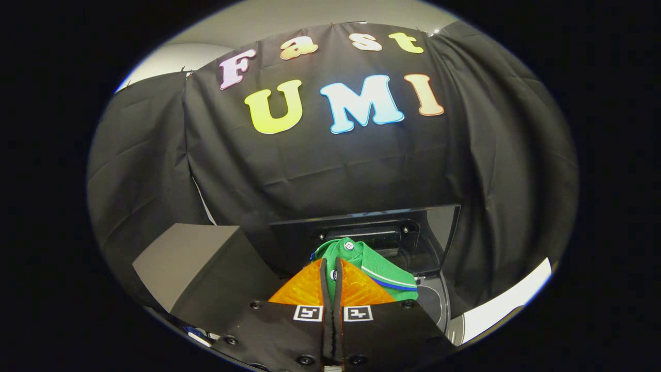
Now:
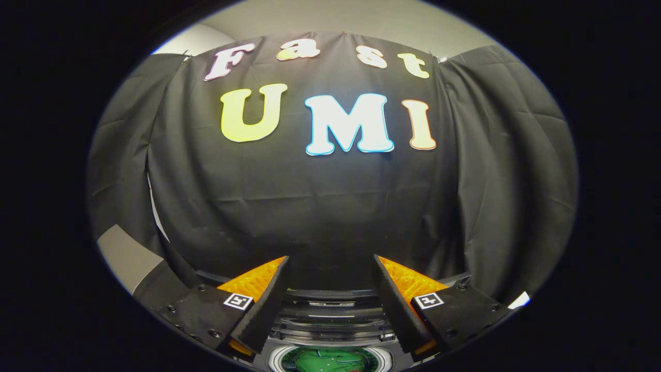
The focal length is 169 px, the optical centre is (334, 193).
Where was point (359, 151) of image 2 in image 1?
[375, 124]
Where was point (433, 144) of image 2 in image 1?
[440, 110]
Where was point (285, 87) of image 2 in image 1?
[299, 82]
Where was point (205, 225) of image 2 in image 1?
[255, 207]
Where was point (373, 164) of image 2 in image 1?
[389, 133]
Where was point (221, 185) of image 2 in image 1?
[265, 171]
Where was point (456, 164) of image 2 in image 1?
[464, 126]
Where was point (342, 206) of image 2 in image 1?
[370, 173]
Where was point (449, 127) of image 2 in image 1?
[453, 93]
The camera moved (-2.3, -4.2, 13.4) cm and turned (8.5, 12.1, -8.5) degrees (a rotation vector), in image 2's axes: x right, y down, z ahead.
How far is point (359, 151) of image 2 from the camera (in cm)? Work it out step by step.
Match in image 1: (375, 124)
Lens distortion: too large to triangulate
Depth by eye ~ 67.3 cm
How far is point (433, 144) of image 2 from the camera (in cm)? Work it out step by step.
Match in image 1: (440, 110)
Lens distortion: too large to triangulate
Depth by eye ~ 70.5 cm
